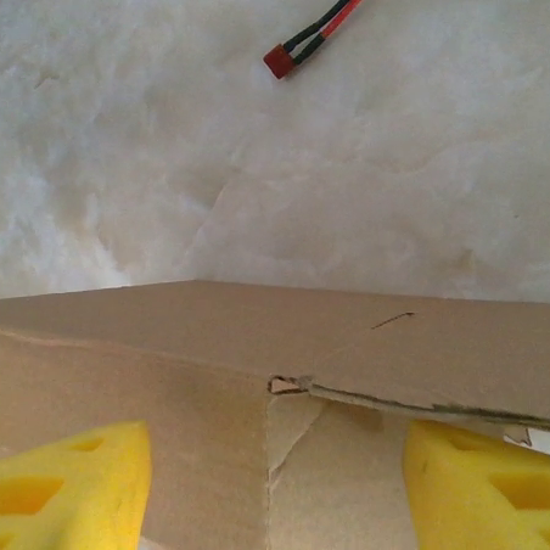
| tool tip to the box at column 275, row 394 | 1 cm |
